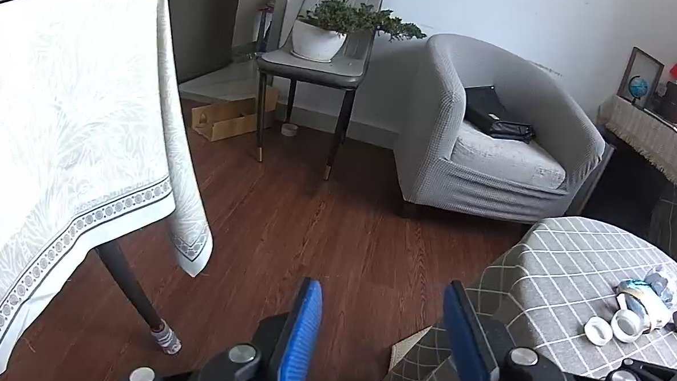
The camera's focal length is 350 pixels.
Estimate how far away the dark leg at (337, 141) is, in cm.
138.5
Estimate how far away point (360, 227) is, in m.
1.21
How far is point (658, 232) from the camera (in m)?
1.46
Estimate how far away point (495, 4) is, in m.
1.41
